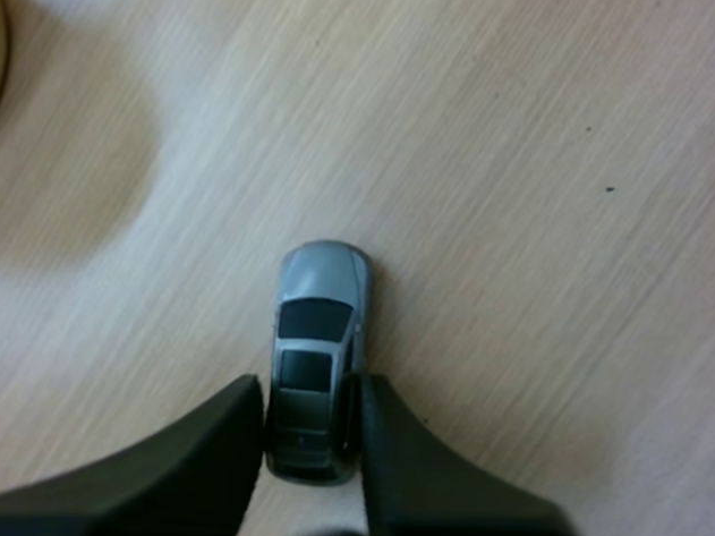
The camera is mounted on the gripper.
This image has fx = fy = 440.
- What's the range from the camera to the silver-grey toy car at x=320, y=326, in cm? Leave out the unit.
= 11.0
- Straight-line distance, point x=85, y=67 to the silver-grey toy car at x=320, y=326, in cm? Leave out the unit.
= 15.6
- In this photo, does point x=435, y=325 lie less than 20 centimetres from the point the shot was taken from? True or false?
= True.
